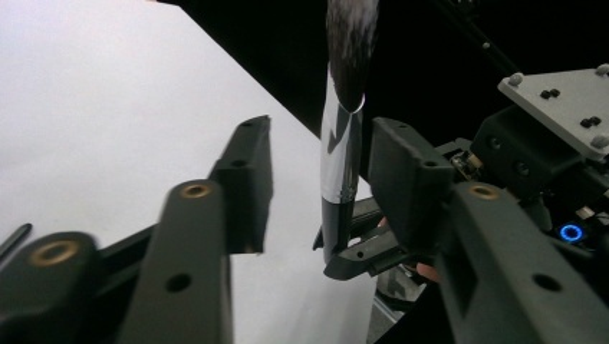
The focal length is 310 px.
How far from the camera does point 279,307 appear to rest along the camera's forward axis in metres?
0.250

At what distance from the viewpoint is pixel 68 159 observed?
0.721 feet

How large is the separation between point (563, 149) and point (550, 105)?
0.073 ft

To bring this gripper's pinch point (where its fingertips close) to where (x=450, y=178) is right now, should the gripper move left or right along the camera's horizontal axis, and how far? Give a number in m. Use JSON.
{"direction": "right", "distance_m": 0.033}

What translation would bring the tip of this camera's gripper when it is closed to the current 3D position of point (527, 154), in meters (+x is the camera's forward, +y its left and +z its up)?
(0.041, -0.103, 0.004)

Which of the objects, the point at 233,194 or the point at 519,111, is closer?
the point at 233,194

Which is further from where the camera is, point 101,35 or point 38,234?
point 101,35

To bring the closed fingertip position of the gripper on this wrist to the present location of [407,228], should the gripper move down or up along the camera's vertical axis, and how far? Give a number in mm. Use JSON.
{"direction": "down", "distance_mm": 21}

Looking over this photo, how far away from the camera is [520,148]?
151 mm

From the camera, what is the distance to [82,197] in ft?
0.684

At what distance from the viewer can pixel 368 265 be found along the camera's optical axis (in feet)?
0.472

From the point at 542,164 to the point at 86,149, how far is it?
11.46 inches

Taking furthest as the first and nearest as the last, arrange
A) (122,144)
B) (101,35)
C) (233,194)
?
1. (101,35)
2. (122,144)
3. (233,194)

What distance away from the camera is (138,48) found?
37.1 centimetres

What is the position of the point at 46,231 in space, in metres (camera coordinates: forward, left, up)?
(0.181, 0.151, -0.035)

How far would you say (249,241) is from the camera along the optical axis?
0.296ft

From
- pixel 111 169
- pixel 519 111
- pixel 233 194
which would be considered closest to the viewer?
pixel 233 194

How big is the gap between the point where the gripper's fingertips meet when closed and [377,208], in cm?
6.7

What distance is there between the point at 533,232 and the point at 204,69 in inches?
17.73

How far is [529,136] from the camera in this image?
0.499ft

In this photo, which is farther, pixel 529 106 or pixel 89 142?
pixel 89 142

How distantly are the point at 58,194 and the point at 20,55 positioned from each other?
144 millimetres

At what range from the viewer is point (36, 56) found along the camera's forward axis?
0.865ft

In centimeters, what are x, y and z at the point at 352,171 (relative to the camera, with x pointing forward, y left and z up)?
(9.3, -1.4, 0.0)

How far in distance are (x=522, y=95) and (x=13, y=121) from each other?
0.311m

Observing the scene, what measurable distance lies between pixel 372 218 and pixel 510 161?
3.02 inches

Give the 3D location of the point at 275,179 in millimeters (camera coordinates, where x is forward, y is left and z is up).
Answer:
(367, 35, -9)
